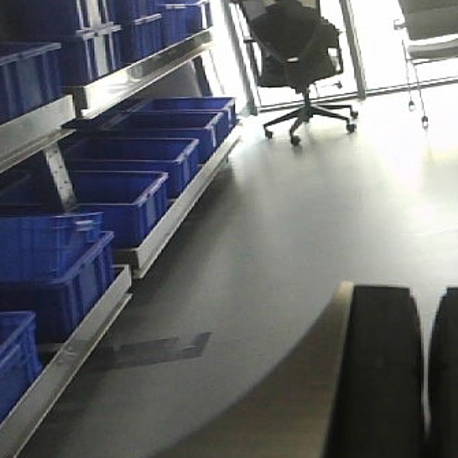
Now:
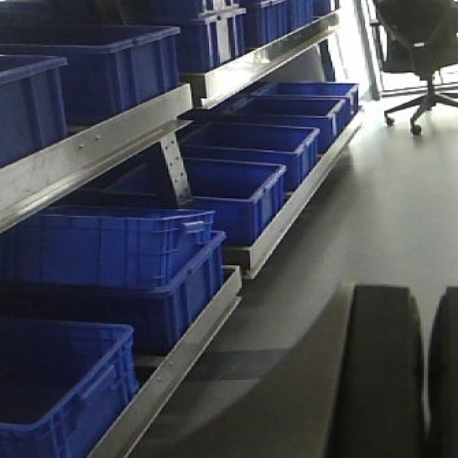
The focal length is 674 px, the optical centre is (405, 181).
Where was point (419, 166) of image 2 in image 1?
[299, 172]
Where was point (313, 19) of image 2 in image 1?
[187, 36]
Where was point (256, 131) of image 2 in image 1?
[136, 144]
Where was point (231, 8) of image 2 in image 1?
[107, 26]
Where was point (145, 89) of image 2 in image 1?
[30, 100]
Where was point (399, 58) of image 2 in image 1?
[274, 72]
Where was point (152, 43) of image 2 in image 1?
[35, 57]
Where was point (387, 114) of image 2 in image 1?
[266, 127]
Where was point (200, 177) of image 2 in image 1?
[82, 186]
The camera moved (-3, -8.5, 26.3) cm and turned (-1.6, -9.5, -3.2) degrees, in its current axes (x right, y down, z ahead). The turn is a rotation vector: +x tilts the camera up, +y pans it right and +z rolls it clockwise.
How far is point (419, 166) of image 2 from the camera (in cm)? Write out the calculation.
Same point in image 1: (299, 172)
Lens distortion: small
With the camera's turn undone = (299, 172) rotated by (1.6, 9.5, 3.2) degrees = (413, 151)
Shift in y = 151 - 166 = -15 px
Pixels from centre = 151 - 181 = -30 px
Depth = (focal length × move down - pixels from centre × move ahead) / shift = (674 × (-8.5) - (-30) × 26.3) / (-15) = (-5729 - (-789)) / (-15) = -4940 / (-15) = 329.3 cm
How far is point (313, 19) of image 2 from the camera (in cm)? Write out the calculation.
Same point in image 1: (187, 36)
Lens distortion: small
With the camera's turn undone = (187, 36) rotated by (1.6, 9.5, 3.2) degrees = (313, 13)
Shift in y = 13 - 19 = -6 px, too small to triangulate
Depth ≈ 304.5 cm
